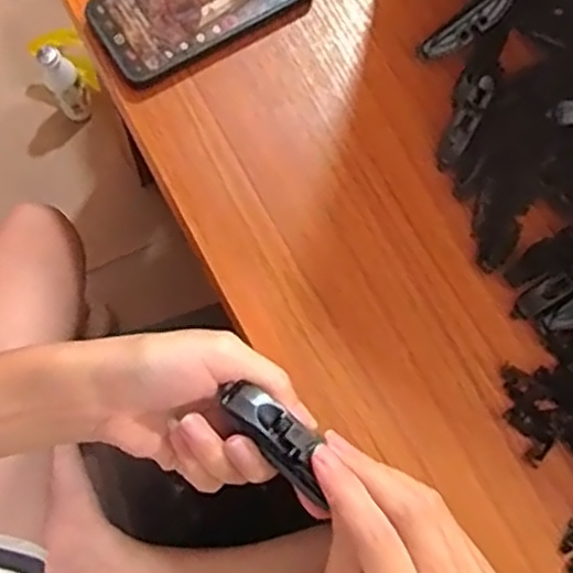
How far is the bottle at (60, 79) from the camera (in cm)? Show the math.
Endpoints: (42, 46), (88, 120)
True size ≈ 13.3 cm
Size in pixels = √((88 − 42)² + (120 − 46)²) = 87 px
Focal length ≈ 780 px
Distance = focal length × true size ÷ size in pixels = 780 × 13.3 ÷ 87 = 119.2 cm
